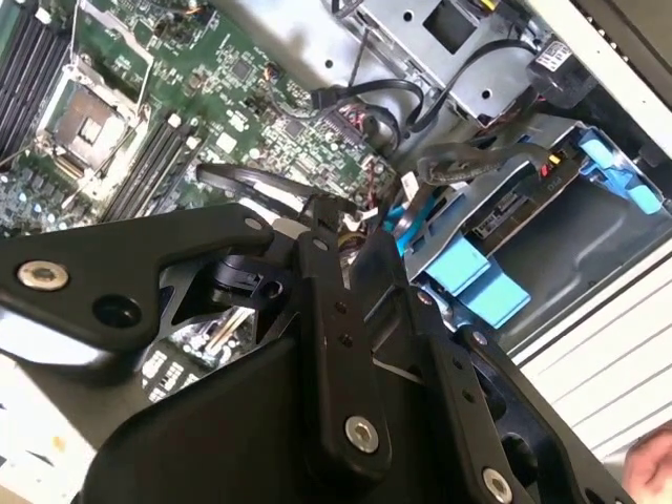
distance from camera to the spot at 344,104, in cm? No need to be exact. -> Depth: 32 centimetres.
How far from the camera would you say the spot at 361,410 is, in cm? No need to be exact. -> It's roughly 7 centimetres from the lens.
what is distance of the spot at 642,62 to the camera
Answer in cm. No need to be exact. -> It's roughly 16 centimetres from the lens.
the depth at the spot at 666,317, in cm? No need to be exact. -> Around 38 centimetres.
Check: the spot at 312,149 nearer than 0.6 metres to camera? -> Yes
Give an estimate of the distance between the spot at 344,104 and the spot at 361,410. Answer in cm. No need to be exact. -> Just about 28 centimetres.
